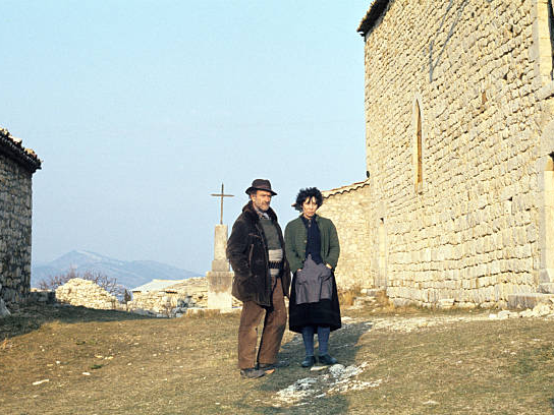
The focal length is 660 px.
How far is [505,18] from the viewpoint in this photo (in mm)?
10404

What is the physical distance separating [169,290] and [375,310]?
47.2 ft

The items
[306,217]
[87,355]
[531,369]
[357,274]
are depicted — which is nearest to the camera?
[531,369]

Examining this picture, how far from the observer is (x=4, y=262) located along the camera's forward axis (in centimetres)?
1300

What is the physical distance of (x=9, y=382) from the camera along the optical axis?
26.6 feet

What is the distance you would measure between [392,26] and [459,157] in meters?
6.11

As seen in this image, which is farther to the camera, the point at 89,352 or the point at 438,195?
the point at 438,195

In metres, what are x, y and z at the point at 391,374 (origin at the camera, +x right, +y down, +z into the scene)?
(0.99, 1.44, 5.70)

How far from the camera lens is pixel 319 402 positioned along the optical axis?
526 cm

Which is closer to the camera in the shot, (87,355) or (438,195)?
(87,355)

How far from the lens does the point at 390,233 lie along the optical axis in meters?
17.6

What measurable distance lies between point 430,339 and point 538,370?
2000mm

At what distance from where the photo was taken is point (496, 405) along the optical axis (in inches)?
170

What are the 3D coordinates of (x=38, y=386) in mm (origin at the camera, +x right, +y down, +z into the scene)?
(-2843, 2129, 7910)

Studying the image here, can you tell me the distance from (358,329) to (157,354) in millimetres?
2867

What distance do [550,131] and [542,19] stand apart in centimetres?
162

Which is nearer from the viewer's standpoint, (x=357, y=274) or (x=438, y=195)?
(x=438, y=195)

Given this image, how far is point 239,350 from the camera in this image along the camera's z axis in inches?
262

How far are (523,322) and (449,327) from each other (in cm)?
96

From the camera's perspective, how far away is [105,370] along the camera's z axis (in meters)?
8.54

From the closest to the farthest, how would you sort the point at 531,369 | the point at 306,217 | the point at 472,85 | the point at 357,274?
the point at 531,369, the point at 306,217, the point at 472,85, the point at 357,274

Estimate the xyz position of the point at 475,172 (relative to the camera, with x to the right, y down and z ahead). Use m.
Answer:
(3.53, -0.63, 11.76)

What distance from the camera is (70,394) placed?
720cm
